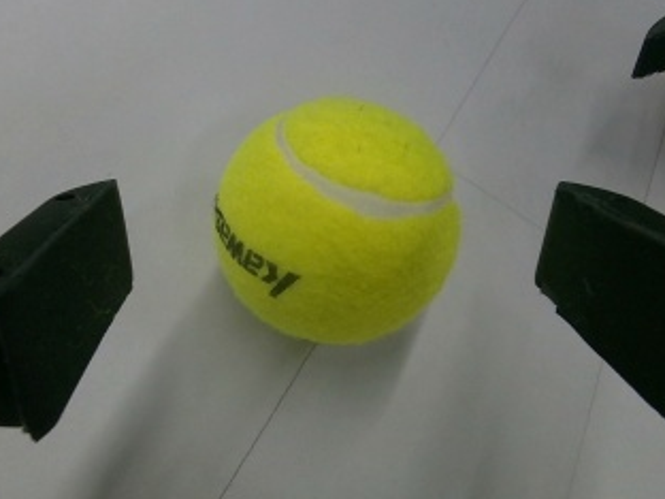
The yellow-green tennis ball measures 6cm across.
